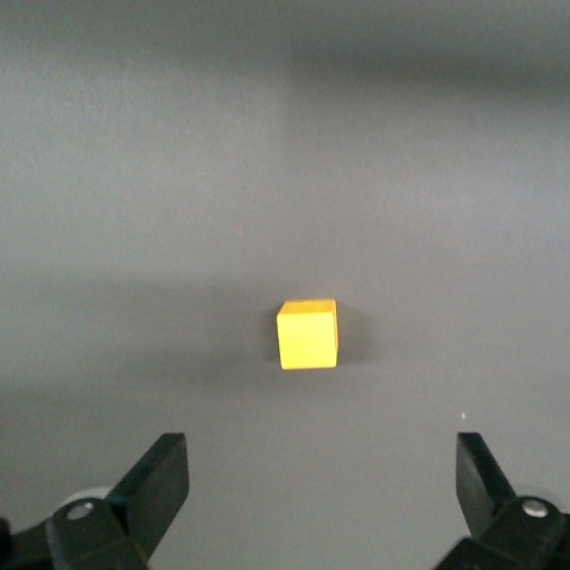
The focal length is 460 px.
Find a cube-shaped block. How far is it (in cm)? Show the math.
Position in the image: (306, 323)
Edge pixels: (278, 335), (336, 332)
Size in pixels = sqrt((336 - 278)**2 + (335 - 332)**2) = 58 px
Actual size ~ 5.1 cm
Distance = focal length * actual size / size in pixels = 460 * 5.1 / 58 = 40.4 cm
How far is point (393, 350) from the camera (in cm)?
46.0
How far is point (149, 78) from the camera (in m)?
0.410
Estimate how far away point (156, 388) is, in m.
0.472
